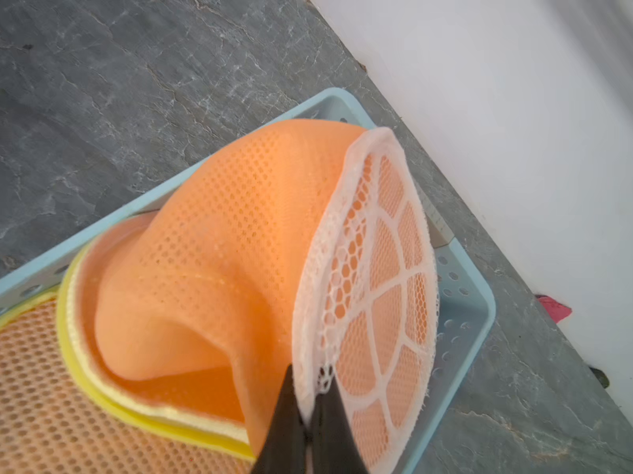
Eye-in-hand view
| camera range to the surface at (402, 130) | 0.33 m. |
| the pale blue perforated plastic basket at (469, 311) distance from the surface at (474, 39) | 0.22 m. |
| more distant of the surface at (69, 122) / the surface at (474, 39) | The surface at (474, 39). |
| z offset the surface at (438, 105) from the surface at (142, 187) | 0.09 m. |
